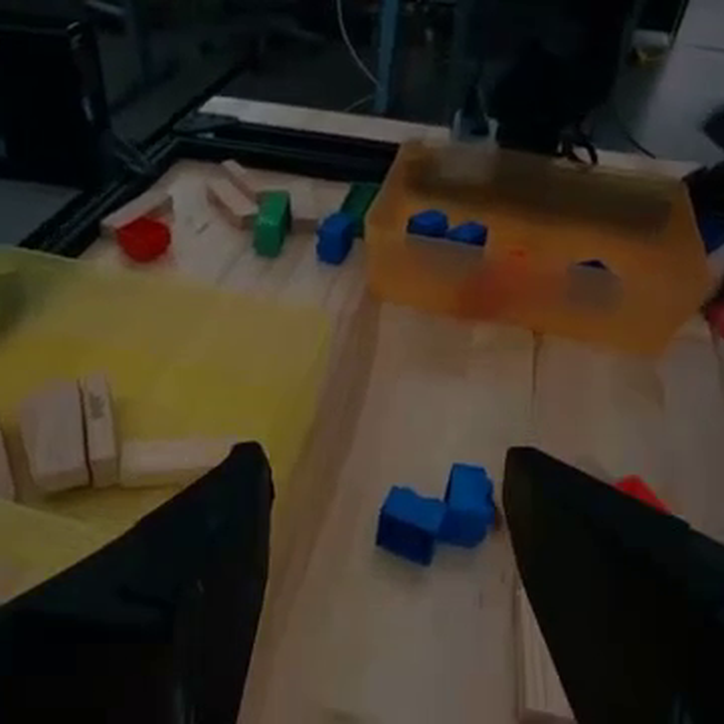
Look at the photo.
### Need to know: does aligning with the yellow tray at pixel (143, 383) require a leftward move of the jaws?
1. Yes
2. No
1

### The yellow tray at pixel (143, 383): still ahead of the fingertips after they advance 52 centimeters in the direction they face?
1. Yes
2. No
2

